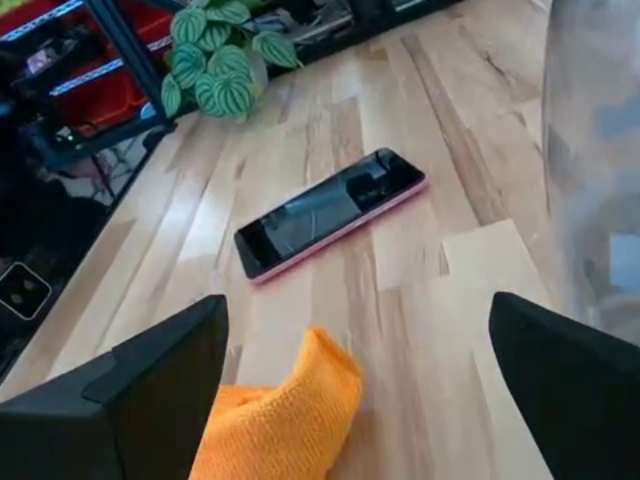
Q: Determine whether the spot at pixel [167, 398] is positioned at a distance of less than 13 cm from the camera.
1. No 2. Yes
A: 2
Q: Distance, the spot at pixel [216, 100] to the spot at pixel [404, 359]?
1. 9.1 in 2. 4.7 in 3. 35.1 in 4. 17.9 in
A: 4
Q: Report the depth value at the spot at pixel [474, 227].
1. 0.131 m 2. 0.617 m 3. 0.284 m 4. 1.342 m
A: 3
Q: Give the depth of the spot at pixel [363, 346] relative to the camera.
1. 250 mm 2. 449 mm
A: 1
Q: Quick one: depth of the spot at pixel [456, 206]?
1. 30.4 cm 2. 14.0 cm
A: 1
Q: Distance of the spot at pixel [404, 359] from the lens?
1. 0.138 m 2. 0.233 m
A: 2
